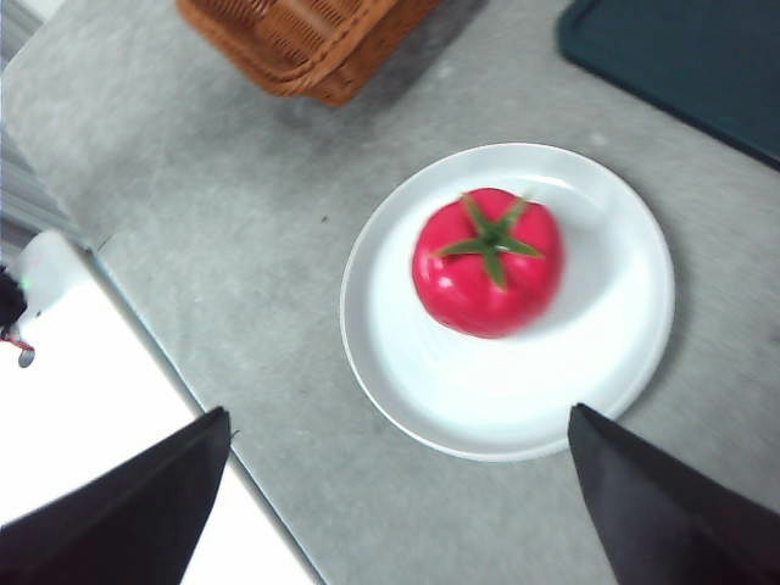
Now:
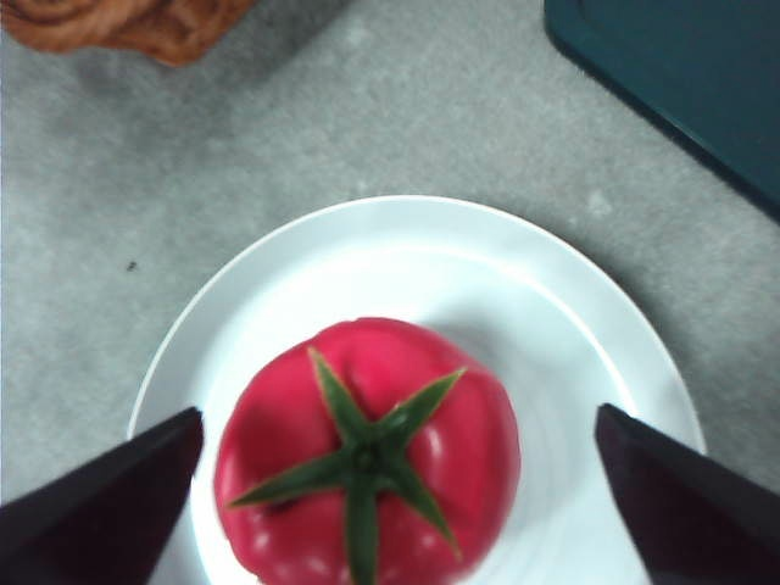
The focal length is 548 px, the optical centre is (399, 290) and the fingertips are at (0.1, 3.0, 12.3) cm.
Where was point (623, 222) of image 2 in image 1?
[612, 146]
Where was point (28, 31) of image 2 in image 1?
[275, 86]
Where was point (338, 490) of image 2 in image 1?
[479, 253]
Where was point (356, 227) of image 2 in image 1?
[460, 168]
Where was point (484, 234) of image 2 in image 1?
[533, 161]
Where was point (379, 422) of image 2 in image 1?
[491, 220]
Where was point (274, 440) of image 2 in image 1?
[446, 234]
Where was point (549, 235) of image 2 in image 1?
[572, 154]
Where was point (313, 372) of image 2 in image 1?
[462, 204]
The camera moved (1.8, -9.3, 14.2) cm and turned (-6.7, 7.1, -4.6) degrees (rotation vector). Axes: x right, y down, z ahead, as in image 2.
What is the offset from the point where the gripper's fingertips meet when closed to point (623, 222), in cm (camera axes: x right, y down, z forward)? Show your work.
Match in image 1: (612, 146)
Lens distortion: small
With the camera's turn undone = (612, 146) rotated by (6.7, -7.1, 4.6) degrees = (556, 98)
Parallax in y = 98 - 222 = -124 px
Pixels from centre = 98 - 290 = -192 px
Depth = (focal length × move down - pixels from centre × move ahead) / parallax = (548 × (-9.3) - (-192) × 14.2) / (-124) = (-5096.4 - (-2726.4)) / (-124) = -2370 / (-124) = 19.1 cm
Right of the camera = (x - centre x) × depth / focal length = (623 - 399) × 19.1 / 548 = 7.8 cm
Down from the camera = (y - centre y) × depth / focal length = (222 - 290) × 19.1 / 548 = -2.4 cm
From the fingertips = (right, down, depth) - fingertips = (7.8, -2.4, 19.1) - (0.1, 3.0, 12.3) = (7.7, -5.4, 6.8) cm
Would the fingertips close on that exact spot? no
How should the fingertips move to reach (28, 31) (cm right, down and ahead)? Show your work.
Match in image 1: (275, 86)
Lens distortion: small
With the camera's turn undone = (275, 86) rotated by (6.7, -7.1, 4.6) degrees = (213, -13)
Parallax in x = 213 - 28 = 185 px
Pixels from centre = 213 - 399 = -186 px
Depth = (focal length × move right - pixels from centre × move ahead) / parallax = (548 × 1.8 - (-186) × 14.2) / 185 = (986.4 - (-2641.2)) / 185 = 3627.6 / 185 = 19.6 cm
Right of the camera = (x - centre x) × depth / focal length = (28 - 399) × 19.6 / 548 = -13.3 cm
Down from the camera = (y - centre y) × depth / focal length = (31 - 290) × 19.6 / 548 = -9.3 cm
From the fingertips = (right, down, depth) - fingertips = (-13.3, -9.3, 19.6) - (0.1, 3.0, 12.3) = (-13.4, -12.3, 7.3) cm
Would the fingertips close on that exact spot? no
